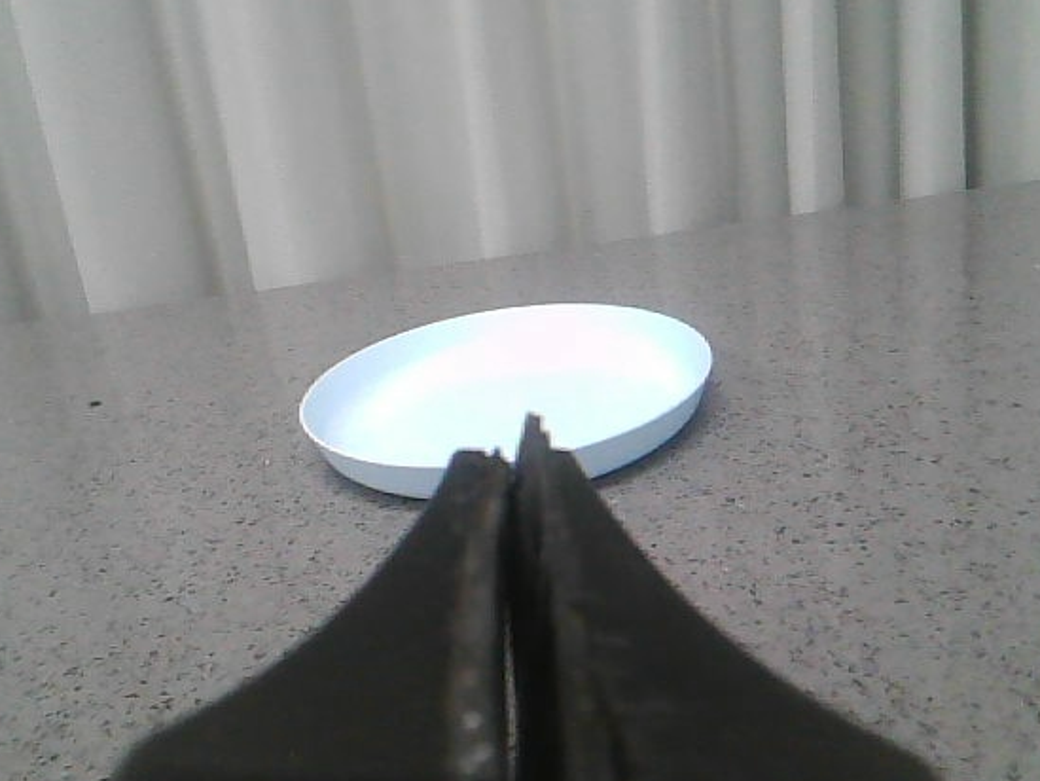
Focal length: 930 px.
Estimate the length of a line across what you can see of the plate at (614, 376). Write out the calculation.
Physical span ≈ 17.6 cm
Opposite edges: (302, 424), (708, 371)
Span in pixels = √((708 − 302)² + (424 − 371)²) = 409 px
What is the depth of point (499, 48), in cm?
67.1
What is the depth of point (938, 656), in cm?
24.0
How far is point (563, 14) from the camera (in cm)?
68.1
